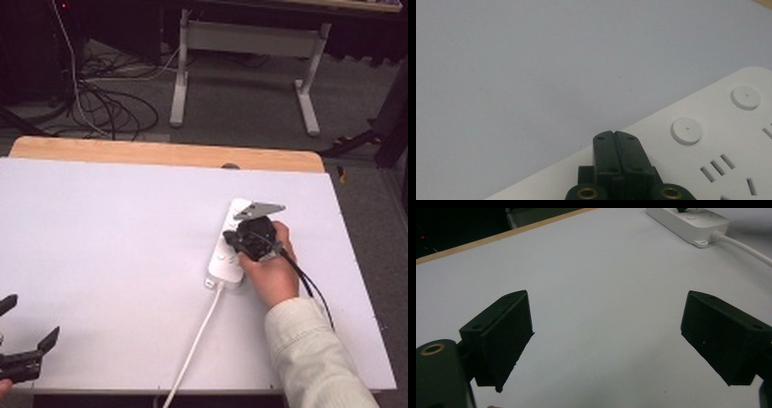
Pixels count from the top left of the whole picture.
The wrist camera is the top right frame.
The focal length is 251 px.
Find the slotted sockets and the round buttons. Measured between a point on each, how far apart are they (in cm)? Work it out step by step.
Slotted sockets: pixel (726, 177), depth ≈ 11.1 cm
Round buttons: pixel (686, 131), depth ≈ 12.0 cm
Offset across the image ≈ 2.5 cm
Depth offset = 12.0 - 11.1 = 0.9 cm
Straight-line distance = √(offset across the image² + depth offset²) = √(2.5² + 0.9²) = 2.7 cm
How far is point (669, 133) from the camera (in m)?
0.121
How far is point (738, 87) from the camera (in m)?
0.135
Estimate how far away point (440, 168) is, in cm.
14.1
